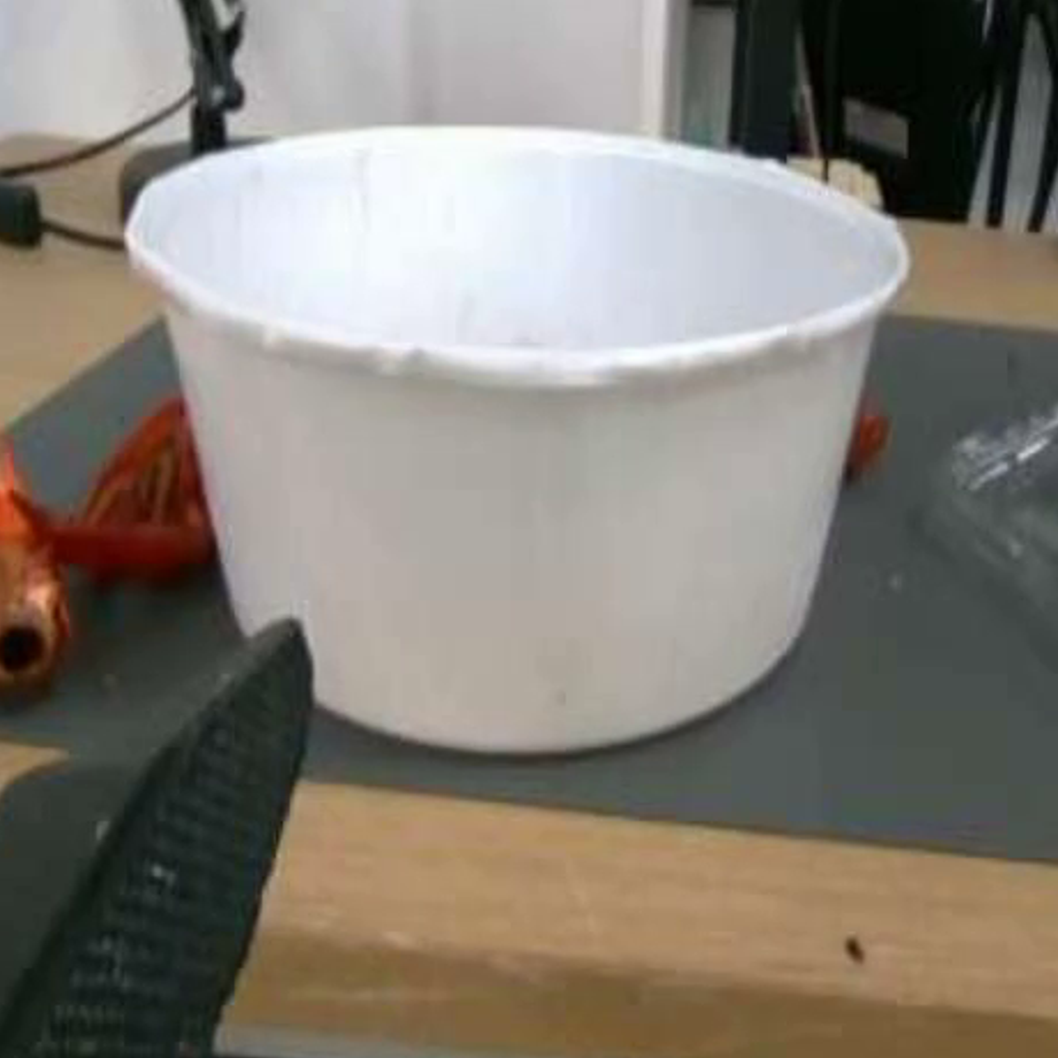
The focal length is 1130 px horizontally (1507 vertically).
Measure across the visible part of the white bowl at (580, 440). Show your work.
True size ≈ 16.8 cm
Opposite edges: (198, 440), (847, 440)
Size in the image = 847 − 198 = 649 px
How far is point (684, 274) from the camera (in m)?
0.430
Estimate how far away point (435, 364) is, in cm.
23.7
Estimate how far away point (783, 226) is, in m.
0.402
